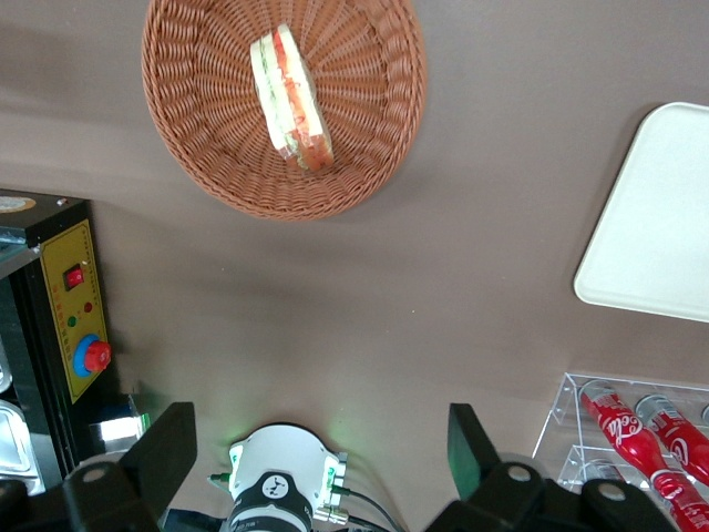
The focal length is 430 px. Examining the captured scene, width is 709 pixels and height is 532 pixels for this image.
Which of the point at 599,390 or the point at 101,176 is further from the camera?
the point at 599,390

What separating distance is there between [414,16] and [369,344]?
42.8 cm

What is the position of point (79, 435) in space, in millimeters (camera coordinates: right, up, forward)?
(-388, -227, 595)

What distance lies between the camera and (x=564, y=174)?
0.529 m

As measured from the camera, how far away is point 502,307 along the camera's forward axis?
24.15 inches

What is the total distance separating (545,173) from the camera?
52.9 centimetres

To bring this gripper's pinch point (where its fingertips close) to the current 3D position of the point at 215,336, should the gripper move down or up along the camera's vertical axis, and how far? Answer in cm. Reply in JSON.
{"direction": "down", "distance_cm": 4.5}

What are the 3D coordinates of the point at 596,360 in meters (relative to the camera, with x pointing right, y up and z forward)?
(0.363, -0.135, 0.649)

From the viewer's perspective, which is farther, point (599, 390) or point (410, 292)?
point (599, 390)

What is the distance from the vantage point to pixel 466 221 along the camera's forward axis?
0.559 metres

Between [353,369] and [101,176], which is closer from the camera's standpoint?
[101,176]

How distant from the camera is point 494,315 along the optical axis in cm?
61.9

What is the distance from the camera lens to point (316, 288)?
60.9 cm

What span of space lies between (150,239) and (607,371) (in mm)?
700

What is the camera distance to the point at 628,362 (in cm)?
64.9

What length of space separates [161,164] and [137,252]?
13.3cm

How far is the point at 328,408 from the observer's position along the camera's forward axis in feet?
2.311

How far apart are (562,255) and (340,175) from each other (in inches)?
12.45

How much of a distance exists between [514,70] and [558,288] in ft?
0.971

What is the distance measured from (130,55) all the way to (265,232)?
0.826 ft

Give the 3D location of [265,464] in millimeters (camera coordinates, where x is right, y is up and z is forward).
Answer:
(-140, -292, 648)

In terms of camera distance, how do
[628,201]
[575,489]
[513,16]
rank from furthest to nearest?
[575,489] > [628,201] > [513,16]

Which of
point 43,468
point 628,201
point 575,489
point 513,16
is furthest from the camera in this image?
point 575,489

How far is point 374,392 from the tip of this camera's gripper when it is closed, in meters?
0.544

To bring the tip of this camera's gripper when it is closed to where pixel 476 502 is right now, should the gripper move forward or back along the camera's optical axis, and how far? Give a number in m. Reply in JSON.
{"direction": "back", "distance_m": 0.073}

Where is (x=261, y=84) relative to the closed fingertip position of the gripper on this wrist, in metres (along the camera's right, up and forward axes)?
(-0.084, 0.240, 0.266)

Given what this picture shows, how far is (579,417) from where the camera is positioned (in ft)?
2.204
